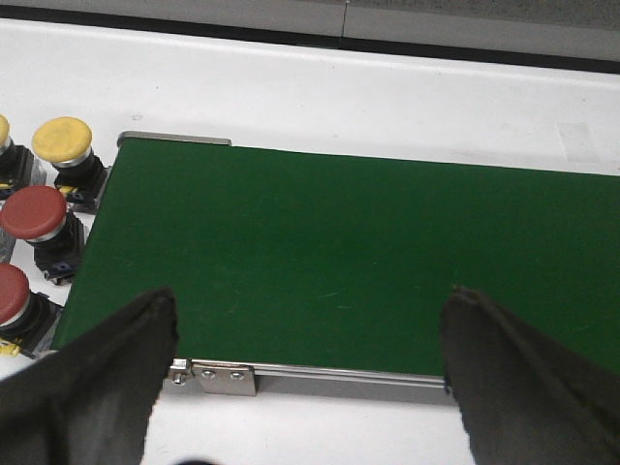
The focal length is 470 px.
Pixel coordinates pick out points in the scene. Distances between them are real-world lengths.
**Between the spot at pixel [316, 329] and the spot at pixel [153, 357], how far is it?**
18.1 cm.

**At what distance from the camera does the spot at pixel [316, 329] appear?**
26.9 cm.

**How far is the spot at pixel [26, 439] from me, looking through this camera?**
6.0 cm.

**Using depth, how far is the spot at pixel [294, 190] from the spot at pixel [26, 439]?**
26.2 cm.

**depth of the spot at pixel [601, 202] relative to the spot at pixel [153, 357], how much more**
22.8 cm.

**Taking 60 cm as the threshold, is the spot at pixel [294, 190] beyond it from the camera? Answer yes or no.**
No.

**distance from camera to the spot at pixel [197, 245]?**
29.3 cm.

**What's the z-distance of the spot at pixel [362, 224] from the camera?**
30.7 cm.

